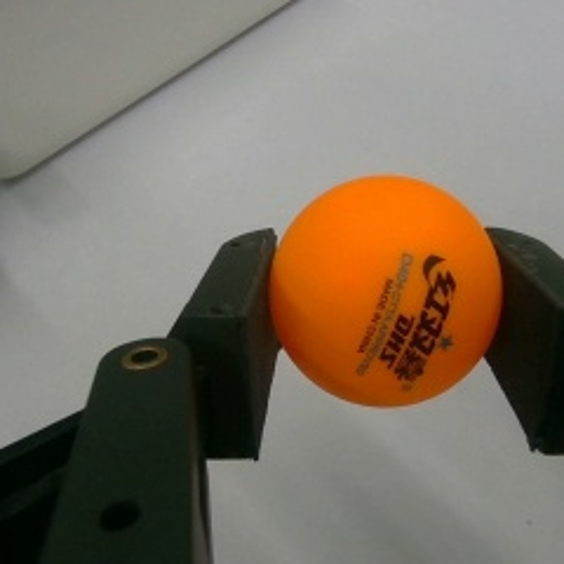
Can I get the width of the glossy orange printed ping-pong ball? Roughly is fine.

~0.04 m

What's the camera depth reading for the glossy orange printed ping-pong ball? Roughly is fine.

~0.08 m

